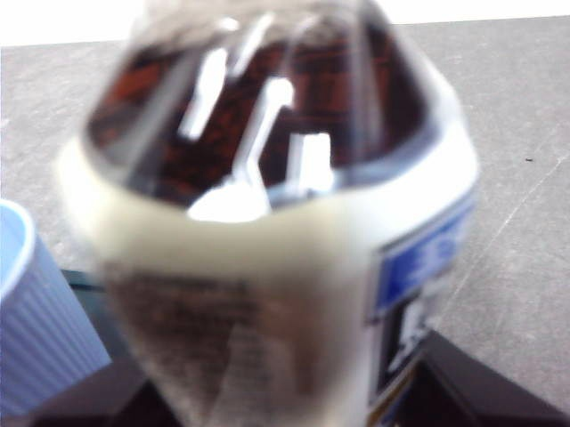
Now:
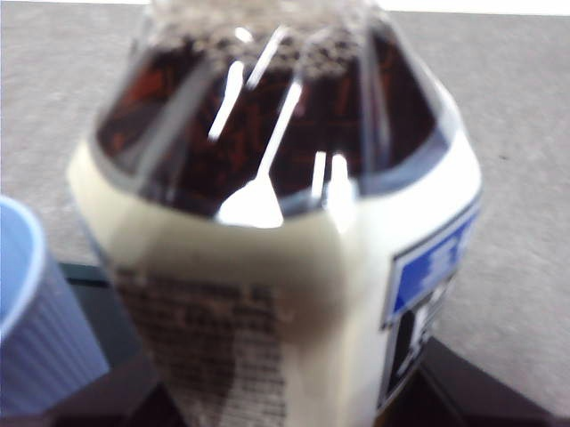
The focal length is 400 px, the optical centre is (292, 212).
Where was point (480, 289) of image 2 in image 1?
[496, 295]
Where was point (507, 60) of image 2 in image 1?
[538, 63]
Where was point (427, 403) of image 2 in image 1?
on the gripper
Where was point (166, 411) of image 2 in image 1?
on the gripper
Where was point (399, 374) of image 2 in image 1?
on the gripper
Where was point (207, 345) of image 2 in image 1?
on the gripper
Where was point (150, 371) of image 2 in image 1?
on the gripper
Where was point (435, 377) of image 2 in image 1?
on the gripper
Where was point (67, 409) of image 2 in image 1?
on the gripper
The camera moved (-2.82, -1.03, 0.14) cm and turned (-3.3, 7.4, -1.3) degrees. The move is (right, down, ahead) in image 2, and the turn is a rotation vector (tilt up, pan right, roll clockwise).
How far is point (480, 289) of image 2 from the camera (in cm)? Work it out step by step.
Same point in image 1: (496, 295)
Lens distortion: small
Corrected for the turn = (496, 295) rotated by (3.3, -7.4, 1.3) degrees = (431, 271)
Parallax in x = 431 - 480 = -49 px
Pixels from centre = 431 - 292 = 139 px
Depth = (focal length · move right - pixels from centre · move ahead) / parallax = (400 · (-2.82) - 139 · 0.14) / (-49) = (-1128 - 19.46) / (-49) = -1147.46 / (-49) = 23.4 cm
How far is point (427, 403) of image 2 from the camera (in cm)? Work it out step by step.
Same point in image 1: it moves with the camera, so can't triangulate
Estimated depth ≈ 7.8 cm
